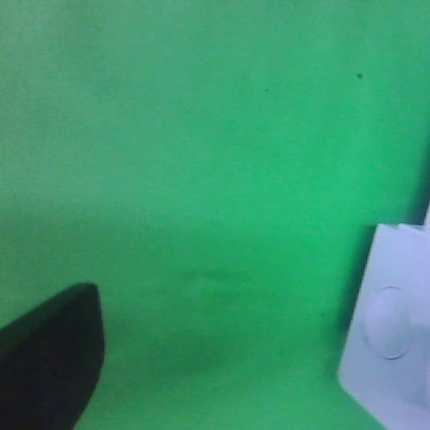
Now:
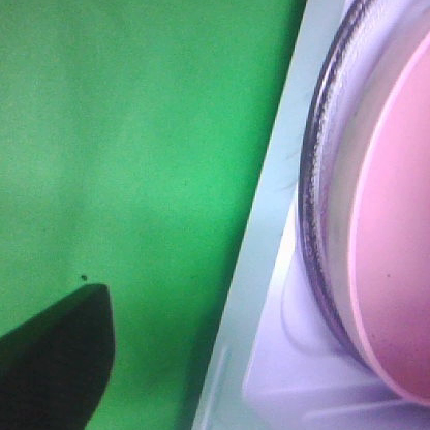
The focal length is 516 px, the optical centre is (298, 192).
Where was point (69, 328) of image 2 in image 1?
on the gripper
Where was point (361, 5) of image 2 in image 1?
out of view
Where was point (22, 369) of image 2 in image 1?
on the gripper
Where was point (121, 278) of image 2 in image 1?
[380, 40]
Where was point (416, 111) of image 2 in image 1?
out of view
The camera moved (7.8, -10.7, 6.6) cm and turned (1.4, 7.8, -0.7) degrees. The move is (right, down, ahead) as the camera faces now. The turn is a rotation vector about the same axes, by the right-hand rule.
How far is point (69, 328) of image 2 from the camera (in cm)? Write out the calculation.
Match in image 1: it moves with the camera, so can't triangulate
Estimated depth ≈ 9.5 cm
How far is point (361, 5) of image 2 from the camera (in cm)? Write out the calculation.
Match in image 1: out of view, so can't triangulate
Estimated depth ≈ 19.9 cm
